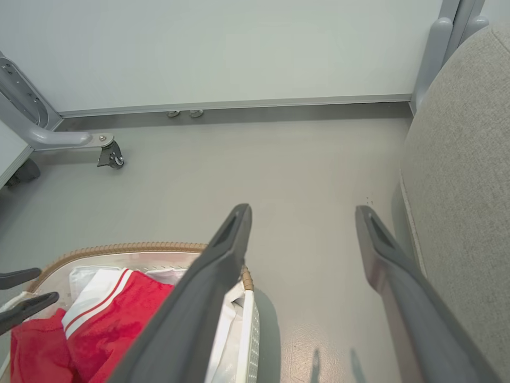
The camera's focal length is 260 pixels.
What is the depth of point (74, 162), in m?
0.68
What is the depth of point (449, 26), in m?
0.47
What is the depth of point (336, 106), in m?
0.71
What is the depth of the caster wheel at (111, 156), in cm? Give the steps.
Real size ≈ 6.3 cm
Edges: (110, 166), (113, 140)
Size in pixels = √((113 - 110)² + (166 - 140)²) = 26 px
Depth = focal length × real size / size in pixels = 260 × 6.3 / 26 = 63.0 cm
